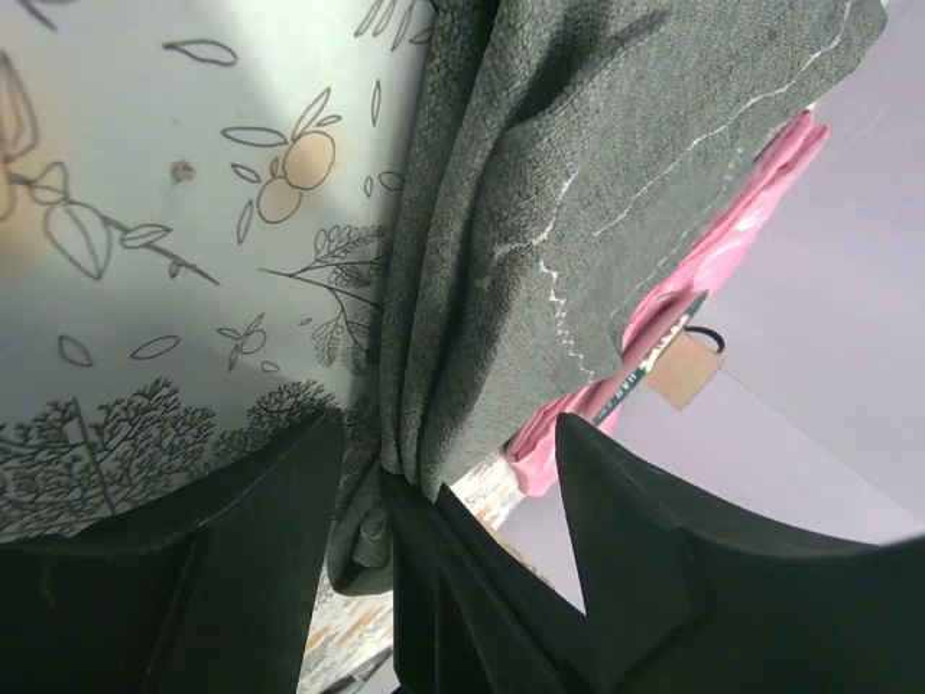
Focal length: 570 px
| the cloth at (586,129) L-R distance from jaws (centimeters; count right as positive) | 2.4 |
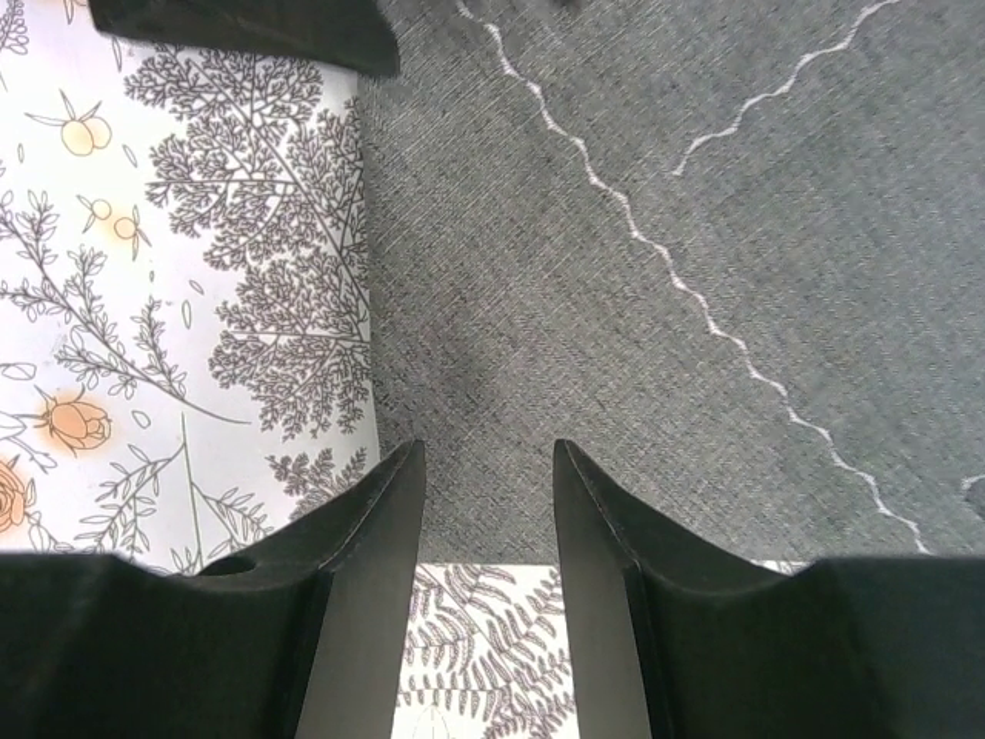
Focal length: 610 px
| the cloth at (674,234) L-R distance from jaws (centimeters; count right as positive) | 6.5 |
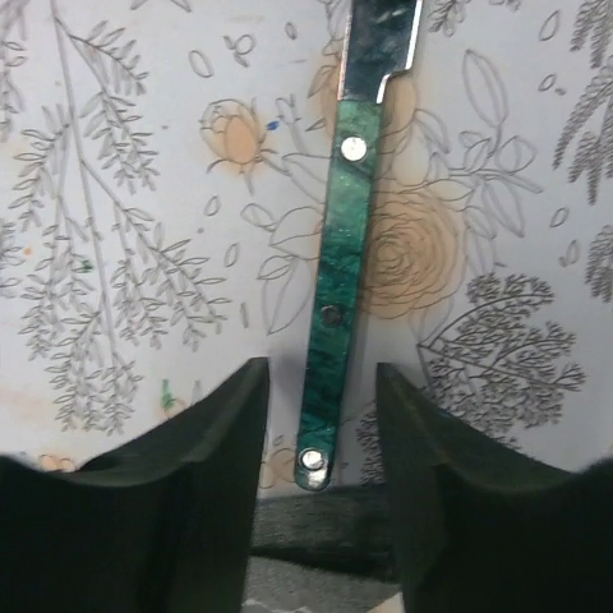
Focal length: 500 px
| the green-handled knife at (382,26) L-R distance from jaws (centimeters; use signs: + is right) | 1.5 |
